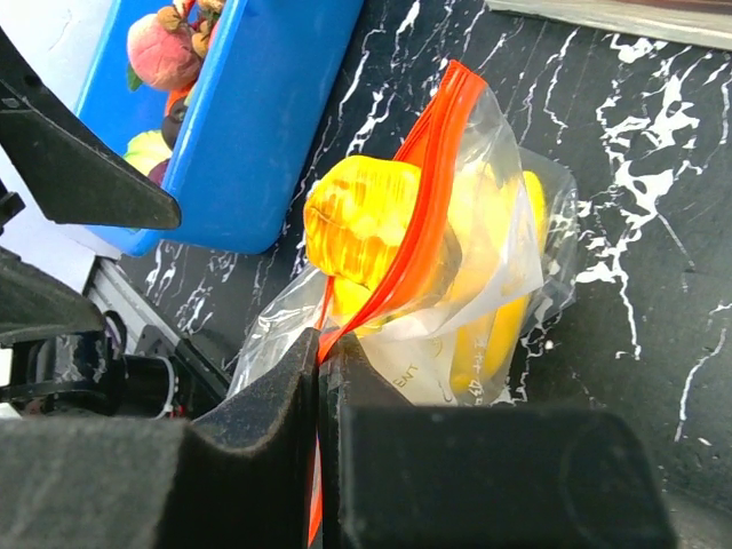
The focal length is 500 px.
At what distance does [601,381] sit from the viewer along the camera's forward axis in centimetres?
24.8

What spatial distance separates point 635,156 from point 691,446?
0.14 meters

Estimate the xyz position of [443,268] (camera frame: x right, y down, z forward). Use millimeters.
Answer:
(23, -2, 151)

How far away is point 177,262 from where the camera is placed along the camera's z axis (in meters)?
0.56

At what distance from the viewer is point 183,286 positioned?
54.3 centimetres

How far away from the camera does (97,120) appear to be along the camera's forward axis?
1.771 feet

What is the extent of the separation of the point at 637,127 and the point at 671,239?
0.07m

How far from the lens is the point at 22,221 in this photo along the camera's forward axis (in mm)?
637

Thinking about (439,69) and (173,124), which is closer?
(439,69)

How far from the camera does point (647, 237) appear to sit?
0.822ft

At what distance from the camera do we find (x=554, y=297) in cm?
27.4

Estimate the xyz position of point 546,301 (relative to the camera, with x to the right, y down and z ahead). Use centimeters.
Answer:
(9.9, 1.5, 27.6)

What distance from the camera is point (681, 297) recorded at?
23.5 centimetres

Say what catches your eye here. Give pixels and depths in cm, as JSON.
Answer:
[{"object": "bag", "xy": [506, 263], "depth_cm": 16.5}]

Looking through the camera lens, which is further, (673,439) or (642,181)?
(642,181)

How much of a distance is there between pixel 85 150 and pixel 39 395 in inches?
10.44

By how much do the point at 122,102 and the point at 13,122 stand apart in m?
0.39

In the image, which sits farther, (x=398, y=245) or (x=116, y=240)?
(x=116, y=240)
